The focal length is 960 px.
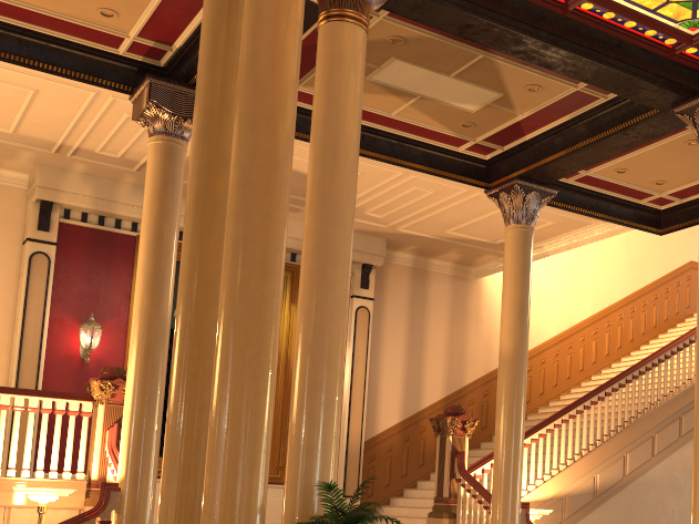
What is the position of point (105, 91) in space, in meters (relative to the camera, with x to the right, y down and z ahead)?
(-2.61, -1.80, 11.29)

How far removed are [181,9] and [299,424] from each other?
14.2ft

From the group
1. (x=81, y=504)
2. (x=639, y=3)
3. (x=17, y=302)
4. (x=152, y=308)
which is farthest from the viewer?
(x=17, y=302)

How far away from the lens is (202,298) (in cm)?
628

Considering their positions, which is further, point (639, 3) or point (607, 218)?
point (607, 218)

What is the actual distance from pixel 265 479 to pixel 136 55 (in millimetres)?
5870

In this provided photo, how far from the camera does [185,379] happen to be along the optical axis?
6.16 metres

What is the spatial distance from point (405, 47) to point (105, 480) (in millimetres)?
5243

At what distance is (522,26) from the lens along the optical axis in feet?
27.0

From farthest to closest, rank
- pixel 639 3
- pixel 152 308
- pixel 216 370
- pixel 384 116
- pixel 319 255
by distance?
pixel 384 116 → pixel 152 308 → pixel 639 3 → pixel 319 255 → pixel 216 370

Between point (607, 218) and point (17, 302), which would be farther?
point (17, 302)

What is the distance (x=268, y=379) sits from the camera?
18.0 ft

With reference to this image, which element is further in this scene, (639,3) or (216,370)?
(639,3)

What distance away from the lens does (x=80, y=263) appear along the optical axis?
14174 millimetres

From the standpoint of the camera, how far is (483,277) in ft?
57.5

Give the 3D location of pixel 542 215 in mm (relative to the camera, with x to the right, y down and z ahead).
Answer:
(2836, -692, 14203)

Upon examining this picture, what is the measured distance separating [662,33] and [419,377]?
9.10 metres

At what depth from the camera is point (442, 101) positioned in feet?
34.1

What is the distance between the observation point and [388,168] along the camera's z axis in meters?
12.8

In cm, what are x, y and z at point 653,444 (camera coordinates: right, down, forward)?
(455, 269, 1374)

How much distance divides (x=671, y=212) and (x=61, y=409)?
8.15 metres

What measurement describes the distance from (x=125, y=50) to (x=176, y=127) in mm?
880

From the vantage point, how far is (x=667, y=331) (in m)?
19.4
